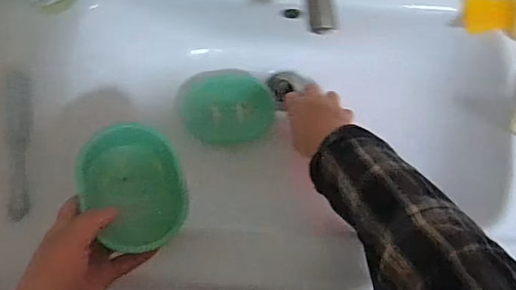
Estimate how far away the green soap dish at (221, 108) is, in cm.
65.0
